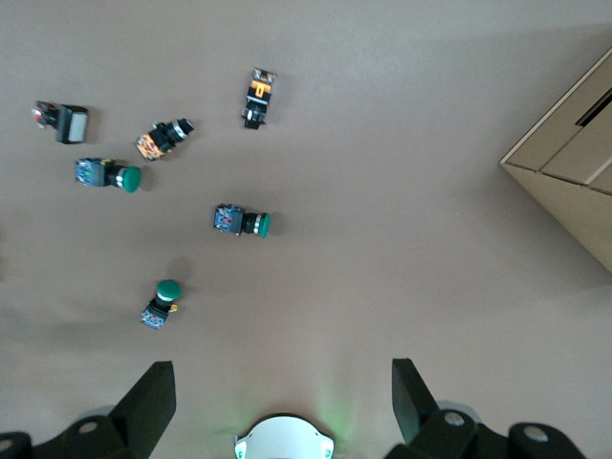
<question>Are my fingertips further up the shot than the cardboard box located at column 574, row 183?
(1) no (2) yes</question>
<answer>(1)</answer>
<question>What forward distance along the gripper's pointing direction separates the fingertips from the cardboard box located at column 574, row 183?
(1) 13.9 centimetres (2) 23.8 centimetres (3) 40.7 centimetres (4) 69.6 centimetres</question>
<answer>(2)</answer>
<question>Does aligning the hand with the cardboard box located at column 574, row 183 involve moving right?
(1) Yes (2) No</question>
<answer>(1)</answer>
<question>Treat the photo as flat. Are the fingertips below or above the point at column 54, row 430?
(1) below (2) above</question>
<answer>(2)</answer>
